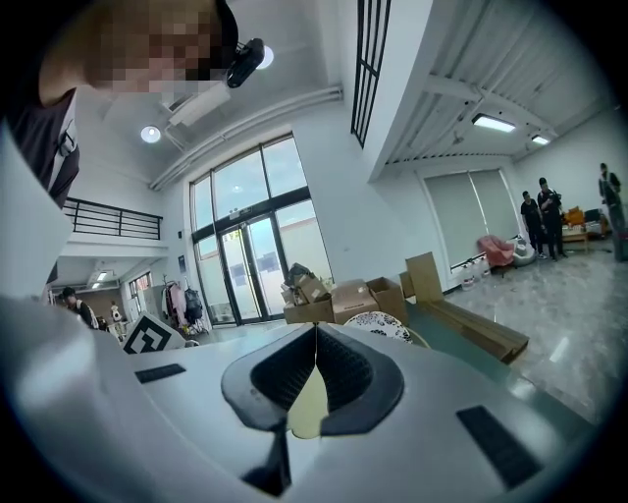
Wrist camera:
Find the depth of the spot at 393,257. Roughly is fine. 2.6 m.
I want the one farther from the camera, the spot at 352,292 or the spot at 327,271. The spot at 327,271.
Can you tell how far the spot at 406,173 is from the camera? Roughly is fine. 2.6 m.
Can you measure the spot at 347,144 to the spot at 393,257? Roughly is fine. 2.5 m.
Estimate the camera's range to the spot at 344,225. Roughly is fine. 2.7 m.
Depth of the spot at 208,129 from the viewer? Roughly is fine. 2.9 m.
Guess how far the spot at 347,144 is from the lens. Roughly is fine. 2.7 m.
